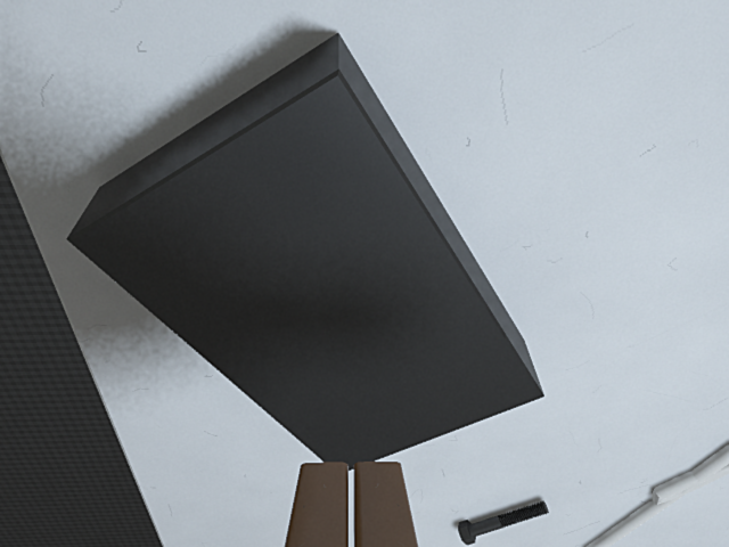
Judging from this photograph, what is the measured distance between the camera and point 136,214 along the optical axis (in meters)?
0.132

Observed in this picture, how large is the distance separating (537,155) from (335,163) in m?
0.062

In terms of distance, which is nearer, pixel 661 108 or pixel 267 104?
pixel 267 104

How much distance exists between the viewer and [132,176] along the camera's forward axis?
0.144m

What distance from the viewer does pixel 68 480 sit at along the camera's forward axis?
1368 millimetres

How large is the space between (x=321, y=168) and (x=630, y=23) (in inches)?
3.19

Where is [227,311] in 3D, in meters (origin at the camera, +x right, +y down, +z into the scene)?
(-0.036, 0.010, 0.152)

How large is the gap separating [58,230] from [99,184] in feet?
0.072

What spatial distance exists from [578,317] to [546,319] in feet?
0.036

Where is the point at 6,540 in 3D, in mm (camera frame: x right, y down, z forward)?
(-956, 713, 1531)

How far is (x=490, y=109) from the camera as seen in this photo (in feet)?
0.484

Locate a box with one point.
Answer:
[314, 267]

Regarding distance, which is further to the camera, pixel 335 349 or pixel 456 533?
pixel 456 533

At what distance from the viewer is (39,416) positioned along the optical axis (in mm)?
1218

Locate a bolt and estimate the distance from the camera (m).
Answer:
(499,522), 0.267 m

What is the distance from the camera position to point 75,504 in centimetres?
143.4

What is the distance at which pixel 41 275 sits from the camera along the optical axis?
986 millimetres

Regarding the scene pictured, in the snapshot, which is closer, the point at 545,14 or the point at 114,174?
the point at 545,14

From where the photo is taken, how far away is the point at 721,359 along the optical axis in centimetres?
21.1
